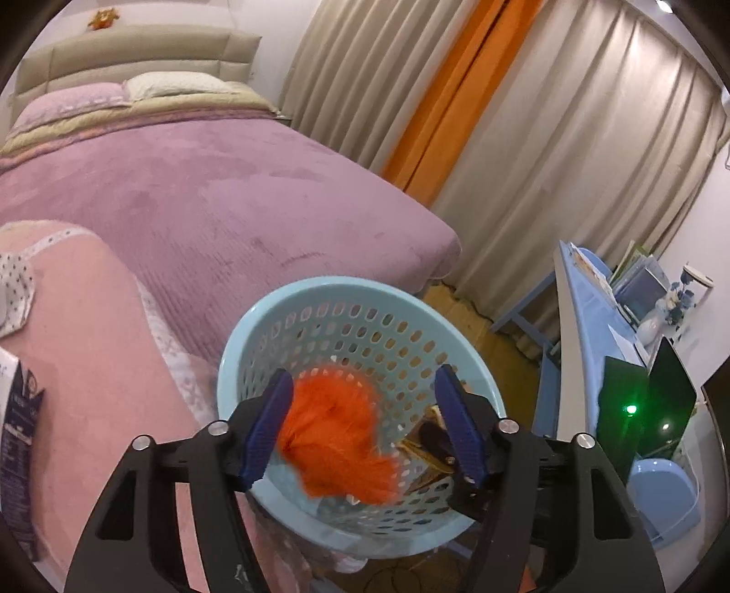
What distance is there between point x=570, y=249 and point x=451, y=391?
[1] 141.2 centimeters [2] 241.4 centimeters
[1] 141.2 centimeters
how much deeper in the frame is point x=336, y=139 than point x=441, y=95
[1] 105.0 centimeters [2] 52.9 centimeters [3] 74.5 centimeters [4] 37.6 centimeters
[2] 52.9 centimeters
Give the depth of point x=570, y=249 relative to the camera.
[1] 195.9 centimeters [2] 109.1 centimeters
[2] 109.1 centimeters
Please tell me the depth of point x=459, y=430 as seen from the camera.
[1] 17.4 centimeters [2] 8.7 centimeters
[2] 8.7 centimeters
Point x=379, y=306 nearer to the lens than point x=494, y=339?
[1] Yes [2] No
[1] Yes
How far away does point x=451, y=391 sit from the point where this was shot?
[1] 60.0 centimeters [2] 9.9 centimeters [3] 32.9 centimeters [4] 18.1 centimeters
[2] 9.9 centimeters
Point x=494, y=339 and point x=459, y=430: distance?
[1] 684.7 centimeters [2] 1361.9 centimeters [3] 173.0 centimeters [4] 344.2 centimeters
[3] 173.0 centimeters
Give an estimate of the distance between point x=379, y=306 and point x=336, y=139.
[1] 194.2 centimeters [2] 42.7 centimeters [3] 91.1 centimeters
[1] 194.2 centimeters
